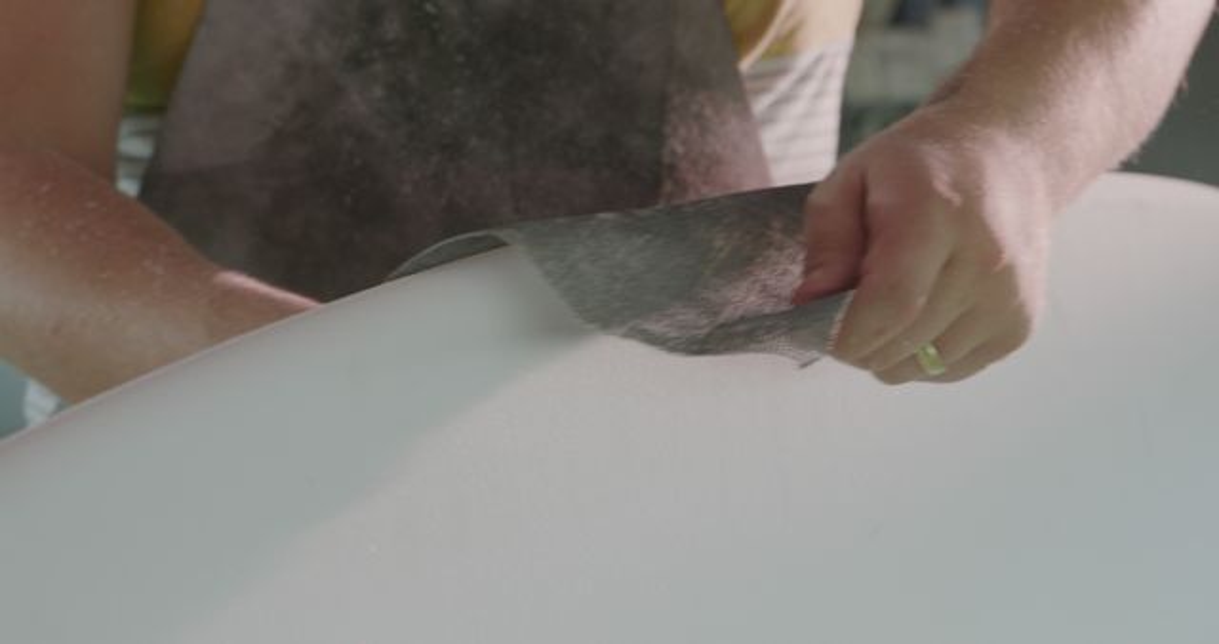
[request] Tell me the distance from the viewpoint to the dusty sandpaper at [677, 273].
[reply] 51.9 inches
